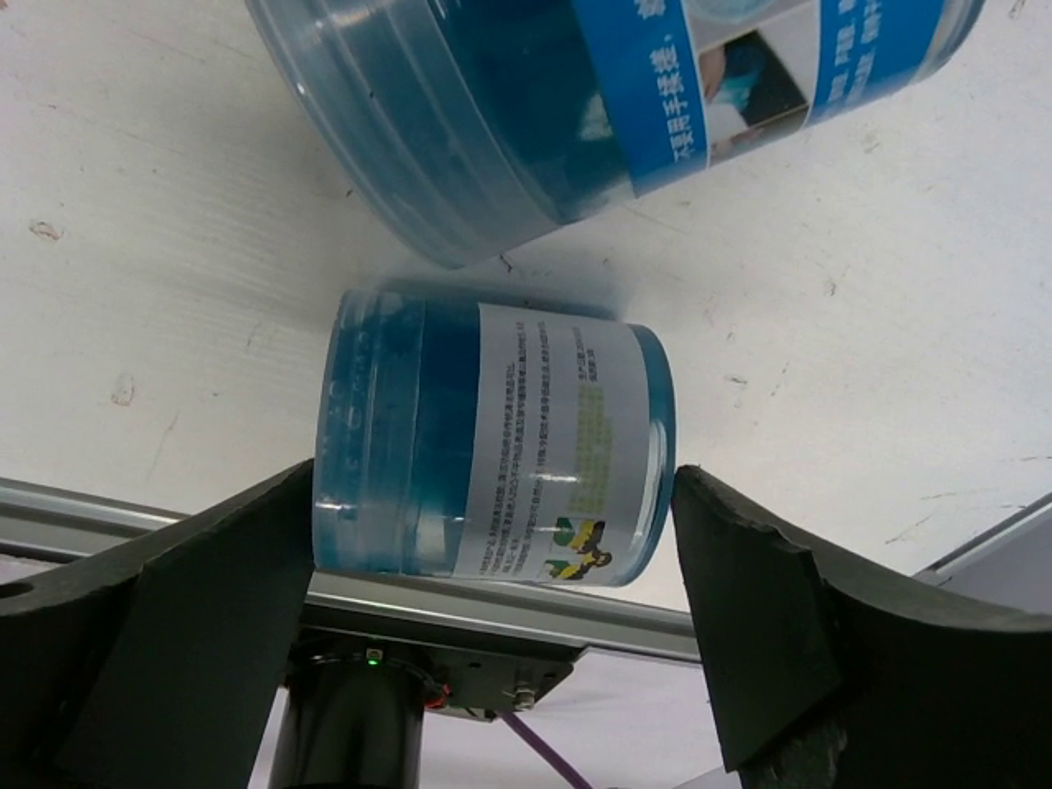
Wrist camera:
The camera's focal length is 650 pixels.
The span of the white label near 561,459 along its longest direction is six centimetres.
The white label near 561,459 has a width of four centimetres.
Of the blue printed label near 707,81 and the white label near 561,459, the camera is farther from the white label.
